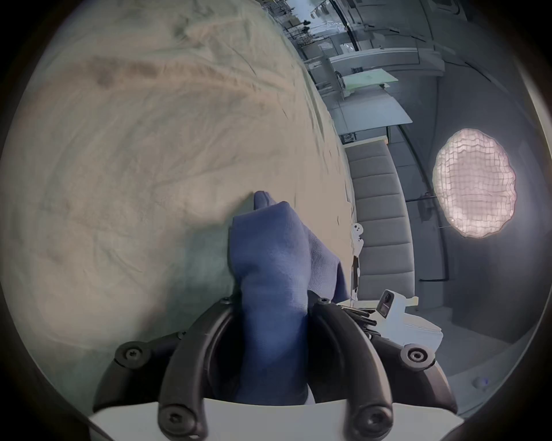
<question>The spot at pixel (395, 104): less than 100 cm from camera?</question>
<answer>No.</answer>
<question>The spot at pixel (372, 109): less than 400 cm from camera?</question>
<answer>Yes.</answer>
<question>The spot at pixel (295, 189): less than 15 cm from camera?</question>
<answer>No.</answer>
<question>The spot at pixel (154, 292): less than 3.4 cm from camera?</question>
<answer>No.</answer>
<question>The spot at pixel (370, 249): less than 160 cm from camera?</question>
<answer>Yes.</answer>
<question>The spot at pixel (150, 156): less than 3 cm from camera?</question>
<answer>No.</answer>
